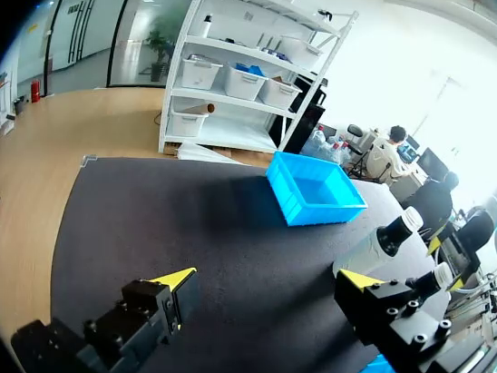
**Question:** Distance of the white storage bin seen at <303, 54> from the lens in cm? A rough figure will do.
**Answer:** 114 centimetres

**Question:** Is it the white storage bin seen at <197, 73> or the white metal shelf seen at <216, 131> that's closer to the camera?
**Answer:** the white storage bin

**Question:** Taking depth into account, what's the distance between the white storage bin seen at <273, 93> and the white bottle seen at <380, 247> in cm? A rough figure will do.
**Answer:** 141 centimetres

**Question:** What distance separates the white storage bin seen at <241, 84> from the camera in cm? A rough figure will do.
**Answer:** 120 centimetres

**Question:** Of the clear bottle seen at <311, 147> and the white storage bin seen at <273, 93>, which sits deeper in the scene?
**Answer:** the clear bottle

